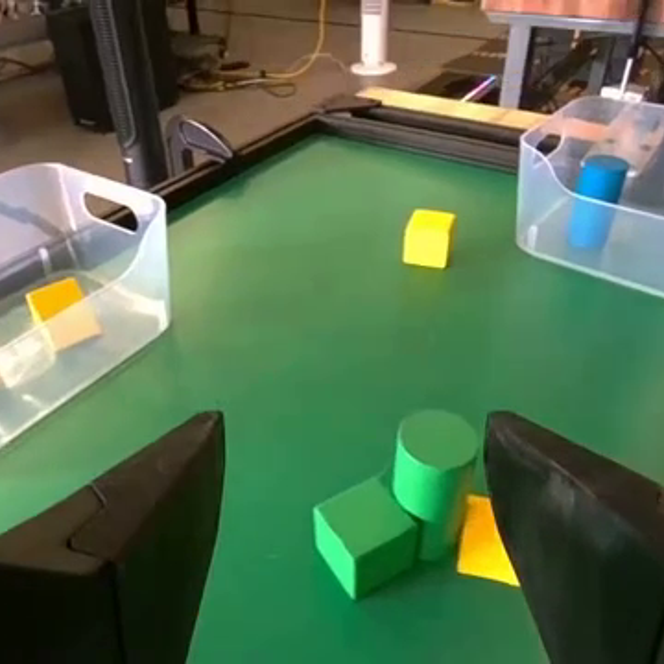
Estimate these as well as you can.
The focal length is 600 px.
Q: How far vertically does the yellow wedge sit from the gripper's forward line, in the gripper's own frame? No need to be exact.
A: 0.11 m down
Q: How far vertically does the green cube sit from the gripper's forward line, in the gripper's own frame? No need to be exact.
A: 0.10 m down
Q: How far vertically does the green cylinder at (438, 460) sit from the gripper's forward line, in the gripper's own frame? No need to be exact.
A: 0.06 m down
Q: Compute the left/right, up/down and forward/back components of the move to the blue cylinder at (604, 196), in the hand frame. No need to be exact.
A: 0.19 m right, 0.01 m up and 0.32 m forward
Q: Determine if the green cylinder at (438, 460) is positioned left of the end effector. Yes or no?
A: No
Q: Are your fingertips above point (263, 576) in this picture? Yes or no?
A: Yes
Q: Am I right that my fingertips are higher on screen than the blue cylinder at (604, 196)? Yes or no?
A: No
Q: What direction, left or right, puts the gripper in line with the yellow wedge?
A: Right
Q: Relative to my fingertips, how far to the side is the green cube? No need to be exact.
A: 0.01 m right
